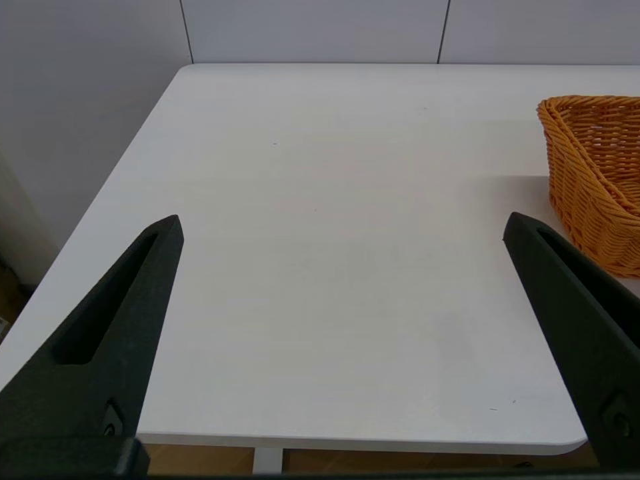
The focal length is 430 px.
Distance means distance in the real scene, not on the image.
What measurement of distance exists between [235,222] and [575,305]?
1.152ft

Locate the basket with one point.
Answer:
(625, 186)

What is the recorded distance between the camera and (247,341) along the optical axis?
0.316 meters

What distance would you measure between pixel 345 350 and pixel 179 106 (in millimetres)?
429

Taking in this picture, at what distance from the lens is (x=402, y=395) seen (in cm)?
28.7

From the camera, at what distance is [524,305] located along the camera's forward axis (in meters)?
0.343

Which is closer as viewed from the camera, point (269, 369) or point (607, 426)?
point (607, 426)

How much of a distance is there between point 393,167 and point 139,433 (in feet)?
1.165

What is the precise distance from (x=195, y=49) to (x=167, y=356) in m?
0.545

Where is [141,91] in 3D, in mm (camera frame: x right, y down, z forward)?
(-303, -252, 728)

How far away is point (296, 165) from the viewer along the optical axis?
48.3 centimetres

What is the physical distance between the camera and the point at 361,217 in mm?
420

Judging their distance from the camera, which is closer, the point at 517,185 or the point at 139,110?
the point at 517,185

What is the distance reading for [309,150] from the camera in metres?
0.507

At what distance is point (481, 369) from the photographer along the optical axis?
0.301 metres

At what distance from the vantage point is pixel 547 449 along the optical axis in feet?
0.874

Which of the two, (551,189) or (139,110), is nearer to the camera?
(551,189)

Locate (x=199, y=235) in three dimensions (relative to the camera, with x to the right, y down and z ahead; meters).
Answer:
(-0.112, -0.005, 0.399)
